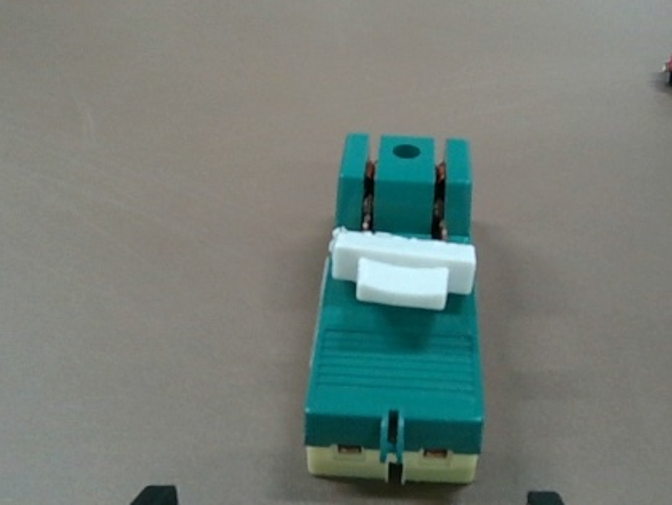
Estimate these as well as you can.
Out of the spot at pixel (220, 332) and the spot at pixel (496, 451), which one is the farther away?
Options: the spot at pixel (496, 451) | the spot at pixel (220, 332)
the spot at pixel (220, 332)
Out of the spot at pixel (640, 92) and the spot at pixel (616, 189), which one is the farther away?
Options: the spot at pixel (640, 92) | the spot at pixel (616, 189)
the spot at pixel (640, 92)
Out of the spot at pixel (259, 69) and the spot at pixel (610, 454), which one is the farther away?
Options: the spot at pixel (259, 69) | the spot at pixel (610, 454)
the spot at pixel (259, 69)
